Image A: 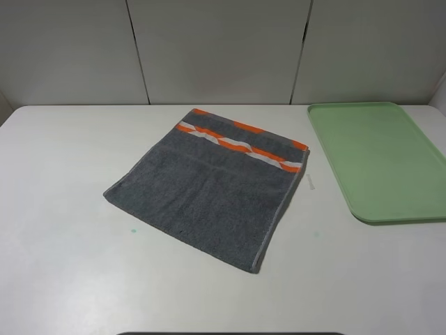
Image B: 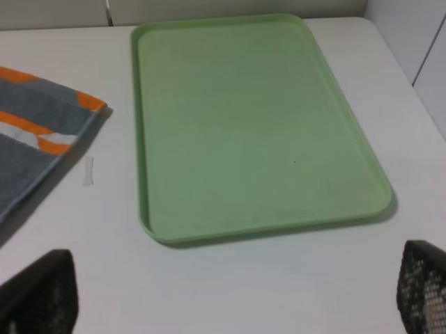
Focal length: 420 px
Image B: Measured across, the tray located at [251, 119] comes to 10.0 inches.
